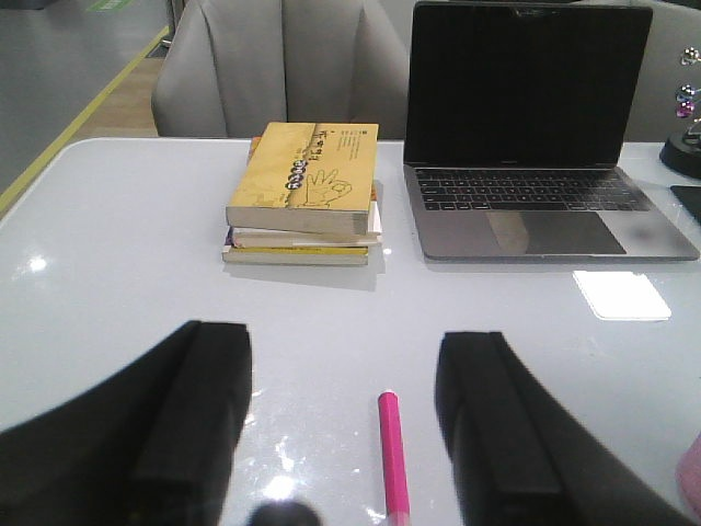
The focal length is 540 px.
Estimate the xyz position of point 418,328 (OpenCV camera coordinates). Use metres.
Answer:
(0.063, 0.083, 0.500)

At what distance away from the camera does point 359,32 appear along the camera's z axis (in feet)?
3.312

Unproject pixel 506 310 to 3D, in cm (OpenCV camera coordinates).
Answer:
(15.0, 7.0, 52.2)

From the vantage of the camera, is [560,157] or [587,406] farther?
[560,157]

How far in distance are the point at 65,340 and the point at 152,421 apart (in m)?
0.457

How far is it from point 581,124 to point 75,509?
770 mm

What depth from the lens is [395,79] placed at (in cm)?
98.5

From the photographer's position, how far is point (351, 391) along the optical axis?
17.31 inches

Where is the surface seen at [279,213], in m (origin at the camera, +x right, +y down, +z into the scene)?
(-0.073, -0.026, 0.544)

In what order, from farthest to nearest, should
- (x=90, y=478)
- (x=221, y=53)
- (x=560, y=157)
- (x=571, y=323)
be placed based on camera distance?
(x=221, y=53), (x=560, y=157), (x=571, y=323), (x=90, y=478)

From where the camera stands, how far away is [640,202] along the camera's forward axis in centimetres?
68.0

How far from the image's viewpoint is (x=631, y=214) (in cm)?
65.5

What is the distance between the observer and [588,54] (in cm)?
68.9

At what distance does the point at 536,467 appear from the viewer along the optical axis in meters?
0.074

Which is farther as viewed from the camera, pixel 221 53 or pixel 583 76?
pixel 221 53

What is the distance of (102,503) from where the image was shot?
0.071 m

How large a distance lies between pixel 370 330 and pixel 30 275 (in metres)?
0.348

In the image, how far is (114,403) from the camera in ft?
0.259

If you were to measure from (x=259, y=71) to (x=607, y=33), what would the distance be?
61.1 centimetres

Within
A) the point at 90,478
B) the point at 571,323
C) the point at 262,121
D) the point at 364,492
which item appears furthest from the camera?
the point at 262,121

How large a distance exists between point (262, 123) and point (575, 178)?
0.604 meters

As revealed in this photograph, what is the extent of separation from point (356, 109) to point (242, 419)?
0.997 meters

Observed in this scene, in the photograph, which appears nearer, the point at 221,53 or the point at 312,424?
the point at 312,424
